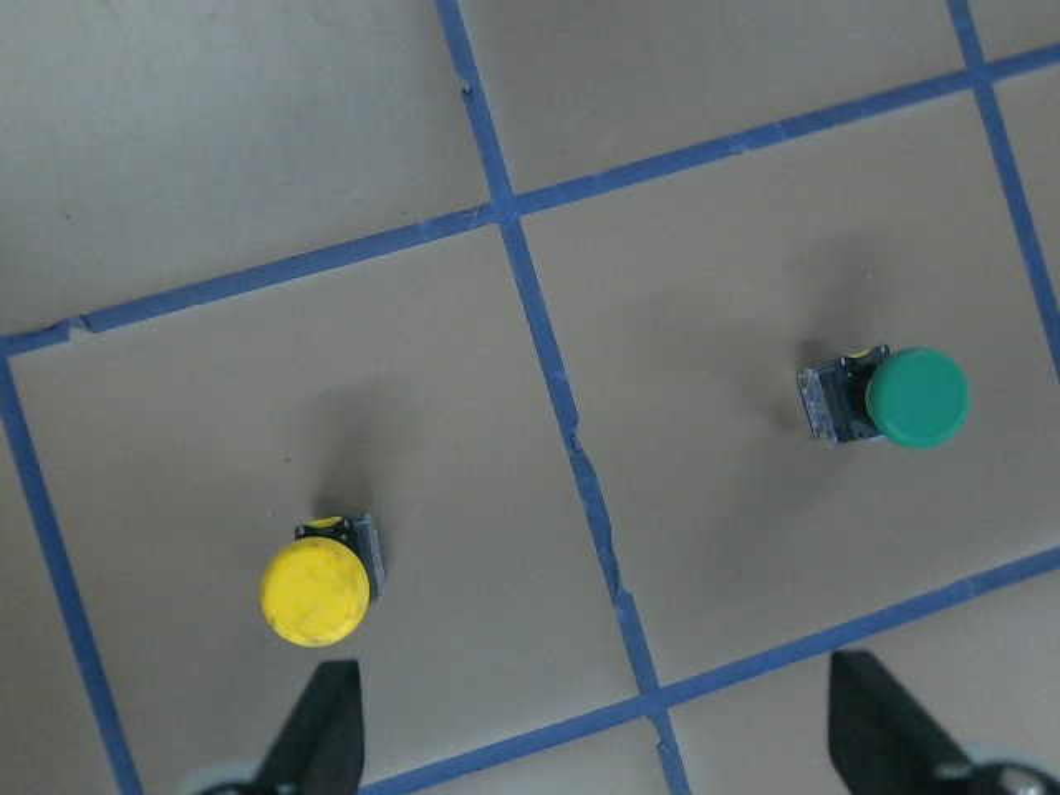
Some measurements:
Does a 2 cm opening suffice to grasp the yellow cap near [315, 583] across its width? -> no
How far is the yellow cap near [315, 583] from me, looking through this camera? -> roughly 10.9 in
